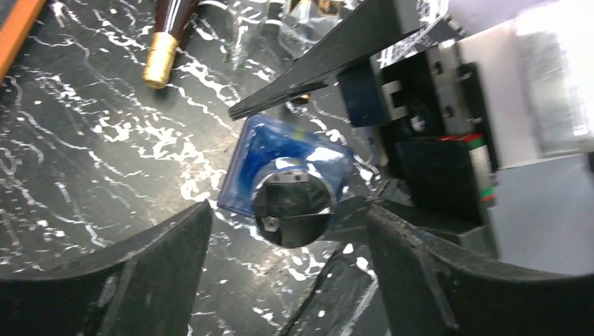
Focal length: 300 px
<question>Seen from the wrist camera, if a straight sideways move brings the gripper against the gold foil cap located at (162, 54), which side of the gold foil cap located at (162, 54), left or right, stays untouched?</question>
<answer>left</answer>
<question>Which side of the photo is the gold foil cap located at (162, 54) on, left or right?</question>
<answer>left</answer>
